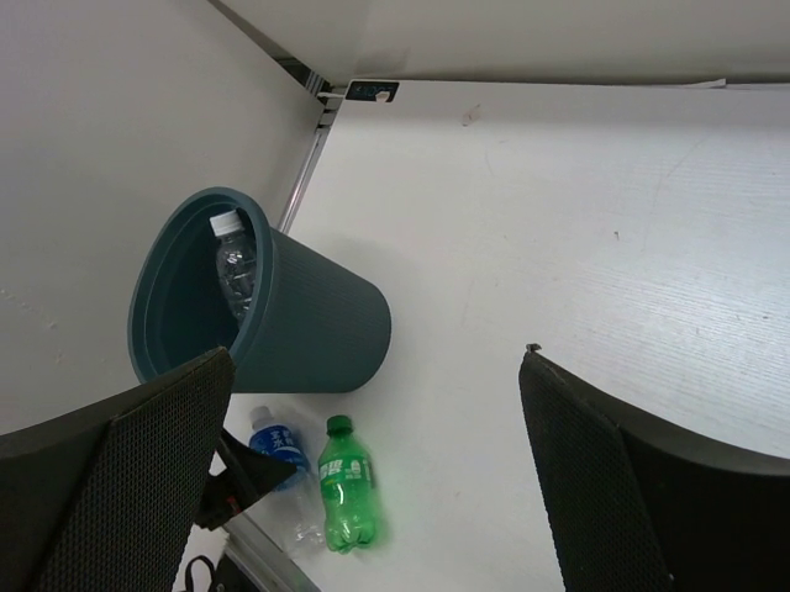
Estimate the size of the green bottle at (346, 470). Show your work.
Real size: about 15.6 cm
Edges: (341, 416), (355, 546)
Apparent size = sqrt((355 - 341)^2 + (546 - 416)^2) = 131 px
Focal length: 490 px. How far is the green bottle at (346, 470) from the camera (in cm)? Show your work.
Distance = focal length * real size / apparent size = 490 * 15.6 / 131 = 58.4 cm
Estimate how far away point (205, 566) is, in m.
0.738
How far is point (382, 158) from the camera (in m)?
0.727
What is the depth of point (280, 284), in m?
0.454
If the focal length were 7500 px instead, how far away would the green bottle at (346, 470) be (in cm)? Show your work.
Distance = focal length * real size / apparent size = 7500 * 15.6 / 131 = 893.1 cm
